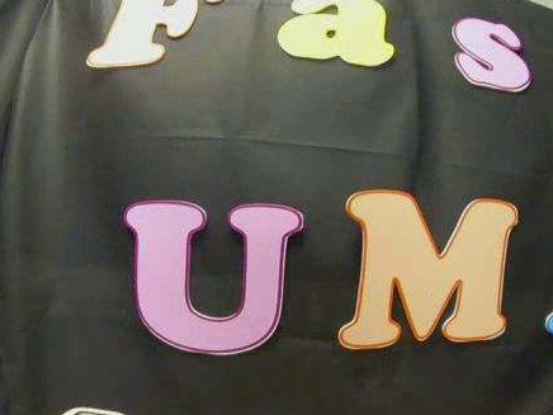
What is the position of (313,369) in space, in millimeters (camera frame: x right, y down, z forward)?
(67, 319, 652)

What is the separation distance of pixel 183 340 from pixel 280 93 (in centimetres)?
53.1

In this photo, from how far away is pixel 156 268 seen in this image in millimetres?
662

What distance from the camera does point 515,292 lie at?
2.214 ft

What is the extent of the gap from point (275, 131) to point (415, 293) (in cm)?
40.5

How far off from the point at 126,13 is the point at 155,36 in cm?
11.8

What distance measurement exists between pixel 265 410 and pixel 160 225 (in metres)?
0.420

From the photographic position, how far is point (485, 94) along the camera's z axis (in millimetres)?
720

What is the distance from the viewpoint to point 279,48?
28.96 inches

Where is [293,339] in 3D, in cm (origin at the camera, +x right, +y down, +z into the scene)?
(3.0, 25.5, 65.8)

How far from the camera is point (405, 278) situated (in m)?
0.667

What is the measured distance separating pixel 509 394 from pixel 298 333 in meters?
0.487

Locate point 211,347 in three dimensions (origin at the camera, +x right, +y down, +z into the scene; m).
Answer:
(-0.114, 0.270, 0.652)

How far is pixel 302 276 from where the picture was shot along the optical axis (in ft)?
2.203

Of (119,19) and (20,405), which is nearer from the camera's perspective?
(20,405)

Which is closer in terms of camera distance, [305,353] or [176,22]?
[305,353]

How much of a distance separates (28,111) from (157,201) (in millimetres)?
383

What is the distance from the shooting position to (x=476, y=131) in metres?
0.709

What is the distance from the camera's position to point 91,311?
657 millimetres

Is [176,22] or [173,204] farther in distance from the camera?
[176,22]

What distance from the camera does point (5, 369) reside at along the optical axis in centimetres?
62.1
